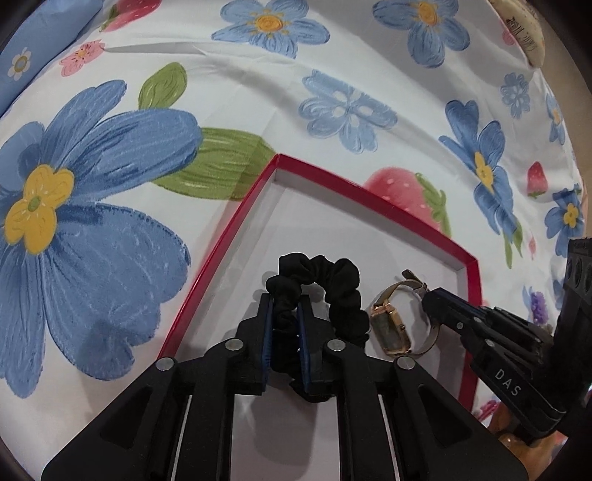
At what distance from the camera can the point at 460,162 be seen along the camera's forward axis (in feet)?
0.758

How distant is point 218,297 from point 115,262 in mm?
65

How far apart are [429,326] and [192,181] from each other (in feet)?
0.681

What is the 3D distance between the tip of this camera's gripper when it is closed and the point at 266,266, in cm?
2.5

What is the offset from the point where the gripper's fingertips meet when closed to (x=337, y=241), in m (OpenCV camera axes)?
(0.038, -0.036, 0.030)

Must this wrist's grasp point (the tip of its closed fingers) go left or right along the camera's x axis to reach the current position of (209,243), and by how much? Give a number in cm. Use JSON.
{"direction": "left", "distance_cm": 4.5}

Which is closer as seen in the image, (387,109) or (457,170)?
(387,109)

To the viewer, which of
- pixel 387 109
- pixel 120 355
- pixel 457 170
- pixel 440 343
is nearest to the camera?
pixel 120 355

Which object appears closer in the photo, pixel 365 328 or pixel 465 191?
pixel 365 328

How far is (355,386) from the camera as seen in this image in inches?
2.16

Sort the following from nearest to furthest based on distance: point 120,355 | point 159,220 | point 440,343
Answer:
point 120,355 < point 159,220 < point 440,343

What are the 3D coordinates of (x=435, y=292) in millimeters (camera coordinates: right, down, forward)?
(111, 36, 141)

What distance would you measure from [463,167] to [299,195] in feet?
0.840

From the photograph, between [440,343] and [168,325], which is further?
[440,343]

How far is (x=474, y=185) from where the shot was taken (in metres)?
0.243

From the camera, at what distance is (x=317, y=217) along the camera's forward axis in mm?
165

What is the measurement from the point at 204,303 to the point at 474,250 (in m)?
0.280

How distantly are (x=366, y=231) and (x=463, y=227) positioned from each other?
14.9 cm

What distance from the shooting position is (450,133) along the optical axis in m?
0.267

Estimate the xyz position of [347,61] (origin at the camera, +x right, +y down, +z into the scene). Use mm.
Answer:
(78, -231, 214)

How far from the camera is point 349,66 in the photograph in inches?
8.50

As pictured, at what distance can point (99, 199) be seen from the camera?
0.112 m

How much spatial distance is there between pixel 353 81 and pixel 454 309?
26.2 centimetres

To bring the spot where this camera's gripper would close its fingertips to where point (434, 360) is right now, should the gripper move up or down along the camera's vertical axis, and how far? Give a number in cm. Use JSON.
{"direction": "down", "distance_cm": 5.9}

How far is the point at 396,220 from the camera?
0.171 m

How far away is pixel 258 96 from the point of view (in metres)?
0.185

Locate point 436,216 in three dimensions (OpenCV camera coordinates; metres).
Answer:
(0.155, -0.028, 0.197)
